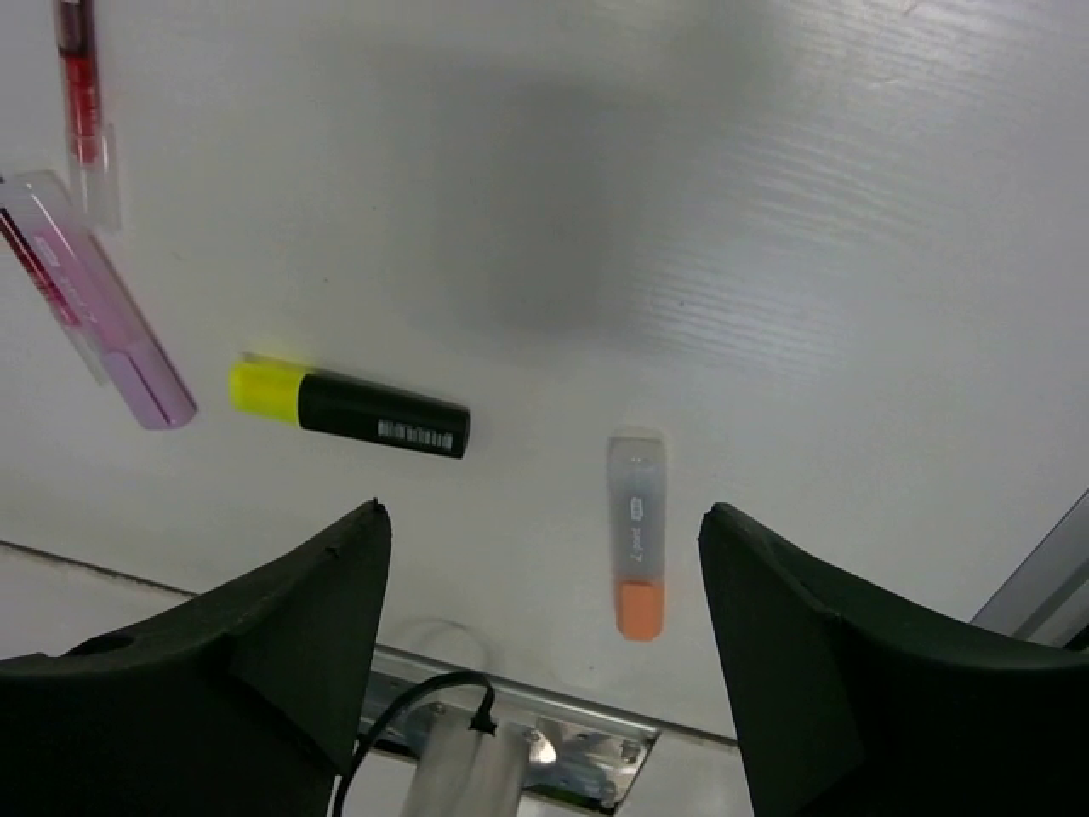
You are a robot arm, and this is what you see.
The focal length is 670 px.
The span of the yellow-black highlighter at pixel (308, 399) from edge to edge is 26 mm.
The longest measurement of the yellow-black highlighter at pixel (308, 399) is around 107 mm.
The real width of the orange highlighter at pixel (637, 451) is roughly 24 mm.
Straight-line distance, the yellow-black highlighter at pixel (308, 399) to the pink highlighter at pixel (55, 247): 117 mm.
